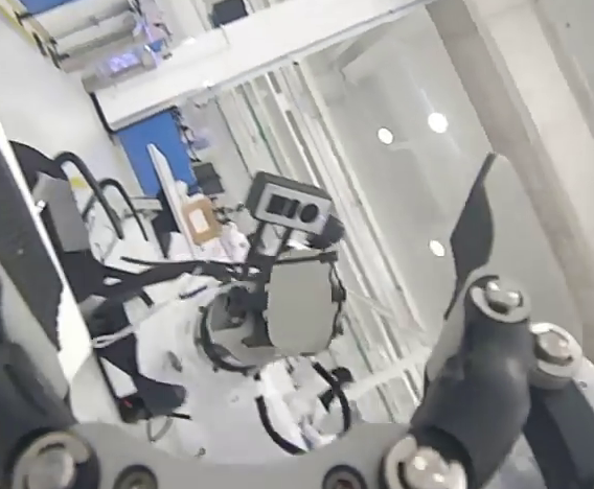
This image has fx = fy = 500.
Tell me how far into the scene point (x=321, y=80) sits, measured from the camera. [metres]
7.245 metres
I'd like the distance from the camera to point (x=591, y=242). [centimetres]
562.6 centimetres
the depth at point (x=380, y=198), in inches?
291.9 inches
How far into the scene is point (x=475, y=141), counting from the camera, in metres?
6.219 metres
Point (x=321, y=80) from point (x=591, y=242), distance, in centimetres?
395.0 centimetres
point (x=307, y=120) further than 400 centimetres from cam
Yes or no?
Yes
